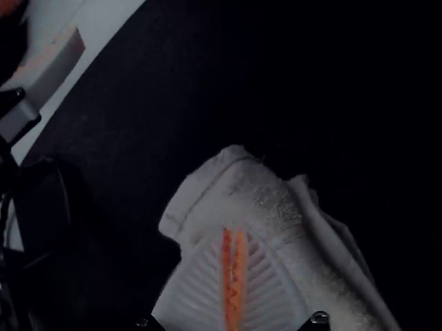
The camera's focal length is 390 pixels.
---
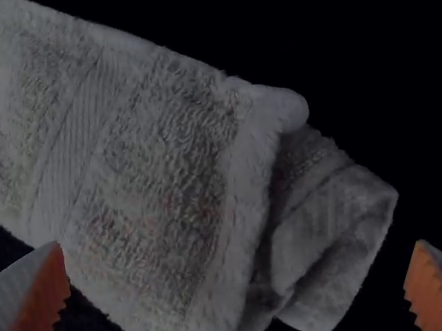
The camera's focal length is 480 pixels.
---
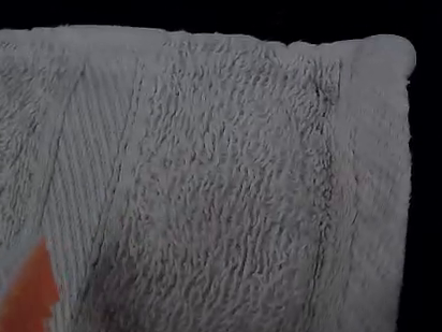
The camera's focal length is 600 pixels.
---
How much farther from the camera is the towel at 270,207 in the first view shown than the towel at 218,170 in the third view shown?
2.3 in
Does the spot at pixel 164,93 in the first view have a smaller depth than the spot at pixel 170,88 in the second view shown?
no
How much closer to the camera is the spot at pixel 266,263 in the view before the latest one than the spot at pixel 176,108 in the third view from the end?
7.7 in
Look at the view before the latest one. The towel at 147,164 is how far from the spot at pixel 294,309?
2.7 in
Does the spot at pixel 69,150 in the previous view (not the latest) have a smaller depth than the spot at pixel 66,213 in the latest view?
no
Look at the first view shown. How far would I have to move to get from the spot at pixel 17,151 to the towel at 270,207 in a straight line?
18.0 in
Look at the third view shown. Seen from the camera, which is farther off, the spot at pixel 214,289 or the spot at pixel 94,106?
the spot at pixel 94,106
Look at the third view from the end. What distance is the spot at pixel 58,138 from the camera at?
16.9 in
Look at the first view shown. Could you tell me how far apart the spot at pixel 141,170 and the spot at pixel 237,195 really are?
6.3 in
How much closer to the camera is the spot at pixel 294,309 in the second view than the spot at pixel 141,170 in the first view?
7.0 in
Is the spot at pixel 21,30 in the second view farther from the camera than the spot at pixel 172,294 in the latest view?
yes
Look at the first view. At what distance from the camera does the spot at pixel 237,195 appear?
7.6 in
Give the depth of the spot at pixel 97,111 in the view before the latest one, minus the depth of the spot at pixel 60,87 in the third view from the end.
-12.1 in
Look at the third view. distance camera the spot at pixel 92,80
5.6 in
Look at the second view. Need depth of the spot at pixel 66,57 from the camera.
6.4 in
